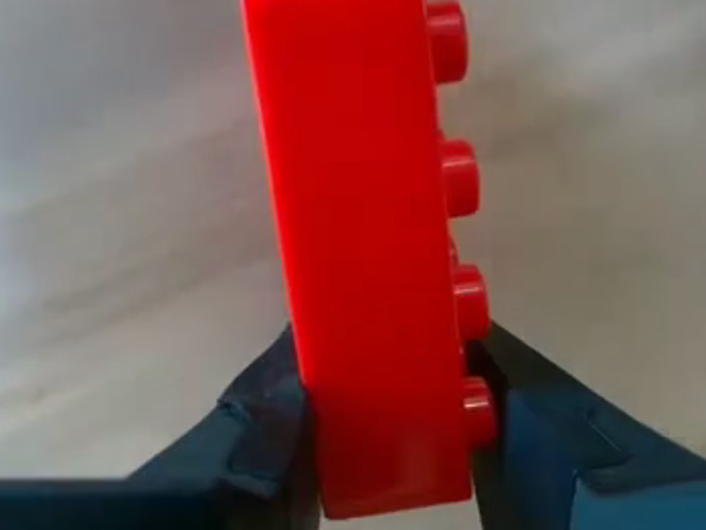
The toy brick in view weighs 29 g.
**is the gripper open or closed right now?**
It's closed on the toy brick.

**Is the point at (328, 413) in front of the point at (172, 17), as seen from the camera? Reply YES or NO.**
YES

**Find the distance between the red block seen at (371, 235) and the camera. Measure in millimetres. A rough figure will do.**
76 millimetres or so.

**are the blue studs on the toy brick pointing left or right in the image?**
The studs are red, not blue, and they point to the right.

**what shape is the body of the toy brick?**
It's a long rectangular block.

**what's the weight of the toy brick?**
29 g

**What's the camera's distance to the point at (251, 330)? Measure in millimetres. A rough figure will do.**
Somewhere near 122 millimetres.

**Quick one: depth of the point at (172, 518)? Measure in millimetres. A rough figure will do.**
35 millimetres from the camera.

